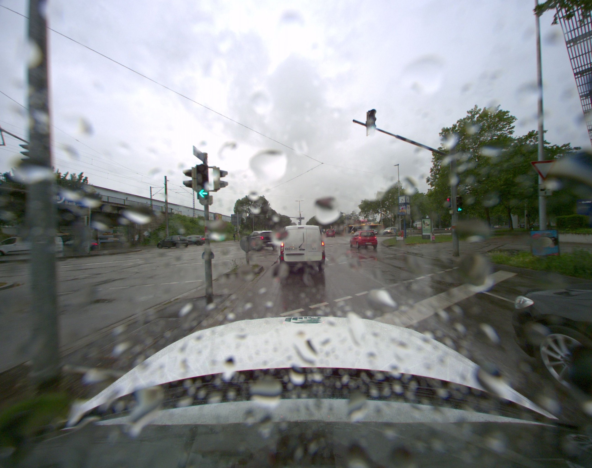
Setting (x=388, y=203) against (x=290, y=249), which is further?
(x=388, y=203)

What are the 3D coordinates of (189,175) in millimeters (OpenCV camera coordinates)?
(-2580, -1315, 5155)

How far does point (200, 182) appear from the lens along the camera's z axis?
17.2 feet

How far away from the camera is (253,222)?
225 feet

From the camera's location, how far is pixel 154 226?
41158 mm

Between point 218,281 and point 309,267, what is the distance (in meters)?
3.36

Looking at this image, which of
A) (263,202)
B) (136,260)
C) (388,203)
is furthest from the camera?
(388,203)

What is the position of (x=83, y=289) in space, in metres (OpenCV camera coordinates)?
(-6.39, 1.66, 6.54)

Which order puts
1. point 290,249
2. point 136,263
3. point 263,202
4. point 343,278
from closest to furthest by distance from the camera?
point 343,278 → point 290,249 → point 136,263 → point 263,202

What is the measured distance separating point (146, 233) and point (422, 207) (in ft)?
260

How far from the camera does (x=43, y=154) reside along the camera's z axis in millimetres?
2070

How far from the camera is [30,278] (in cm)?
201

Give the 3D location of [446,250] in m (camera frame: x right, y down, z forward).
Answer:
(9.41, 1.10, 14.26)

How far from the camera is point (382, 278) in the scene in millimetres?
6951

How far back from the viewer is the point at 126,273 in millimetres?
9486

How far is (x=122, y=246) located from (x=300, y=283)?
39.1m

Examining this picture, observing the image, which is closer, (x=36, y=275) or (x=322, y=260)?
(x=36, y=275)

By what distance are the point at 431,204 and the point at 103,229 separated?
50.8 m

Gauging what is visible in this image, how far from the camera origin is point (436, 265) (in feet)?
29.4

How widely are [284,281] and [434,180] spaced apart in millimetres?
38055

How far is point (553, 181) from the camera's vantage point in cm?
2655

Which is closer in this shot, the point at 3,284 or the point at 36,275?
the point at 36,275

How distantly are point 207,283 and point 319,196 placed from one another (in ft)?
15.2
